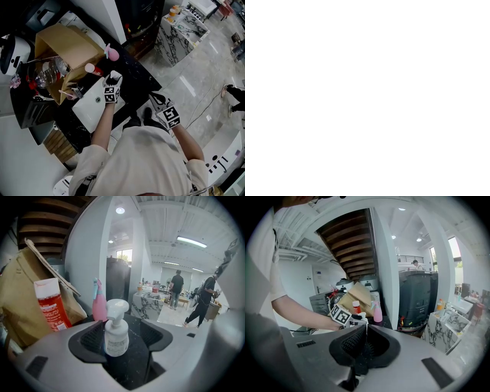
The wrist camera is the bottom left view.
Please report the distance between the lens and the spot at 139,335. Reply in plain English.
=> Looking through the camera, the spot at 139,335 is about 19.7 cm away.
Please report the distance between the lens and the spot at 166,294. Reply in plain English.
=> Looking through the camera, the spot at 166,294 is about 466.0 cm away.
Please report the distance between the lens and the pink spray bottle at 98,305. Reply in plain English.
=> Looking through the camera, the pink spray bottle at 98,305 is about 24.2 cm away.
Please report the distance between the lens and the spot at 129,254. Reply in plain English.
=> Looking through the camera, the spot at 129,254 is about 414.9 cm away.
Please report the distance between the lens and the spot at 97,338. Reply in plain English.
=> Looking through the camera, the spot at 97,338 is about 7.0 cm away.
Please report the distance between the lens and the spot at 140,247. Reply in plain English.
=> Looking through the camera, the spot at 140,247 is about 101.4 cm away.
